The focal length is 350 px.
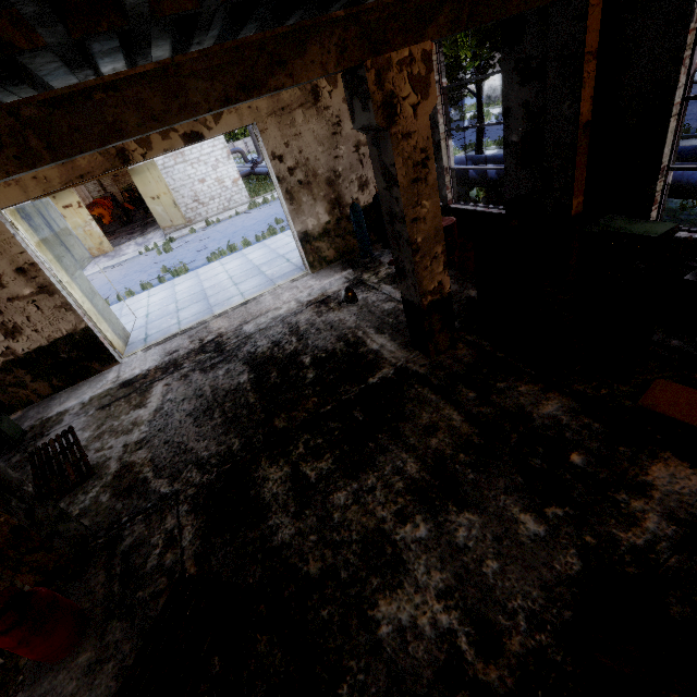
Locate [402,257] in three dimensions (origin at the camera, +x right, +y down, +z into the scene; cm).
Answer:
(76, -128, 489)

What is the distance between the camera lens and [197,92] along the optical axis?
3.04 metres

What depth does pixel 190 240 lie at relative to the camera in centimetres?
2000

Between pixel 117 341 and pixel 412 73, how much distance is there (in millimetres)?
9235

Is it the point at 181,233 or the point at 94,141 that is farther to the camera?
the point at 181,233

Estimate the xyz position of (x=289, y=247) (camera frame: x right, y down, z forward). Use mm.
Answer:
(-2279, -3868, 13383)

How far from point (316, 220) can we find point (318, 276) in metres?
1.50

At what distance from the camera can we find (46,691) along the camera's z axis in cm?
337

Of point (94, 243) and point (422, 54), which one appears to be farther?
point (94, 243)

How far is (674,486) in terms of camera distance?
3268mm

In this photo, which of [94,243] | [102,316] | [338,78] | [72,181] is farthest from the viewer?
[94,243]

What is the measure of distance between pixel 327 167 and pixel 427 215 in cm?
583

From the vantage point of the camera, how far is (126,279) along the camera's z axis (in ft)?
54.9

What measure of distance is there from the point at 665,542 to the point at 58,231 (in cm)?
1263

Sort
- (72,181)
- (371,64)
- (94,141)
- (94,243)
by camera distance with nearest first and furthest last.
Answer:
(94,141), (371,64), (72,181), (94,243)

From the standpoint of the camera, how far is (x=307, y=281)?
9852mm

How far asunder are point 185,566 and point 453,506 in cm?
310

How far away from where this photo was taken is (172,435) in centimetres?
599

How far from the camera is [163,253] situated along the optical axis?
742 inches

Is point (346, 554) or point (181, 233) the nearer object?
point (346, 554)

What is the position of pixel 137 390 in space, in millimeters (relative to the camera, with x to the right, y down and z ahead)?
(-4582, 912, 7578)

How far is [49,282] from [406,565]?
9012 mm

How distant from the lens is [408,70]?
3660 mm
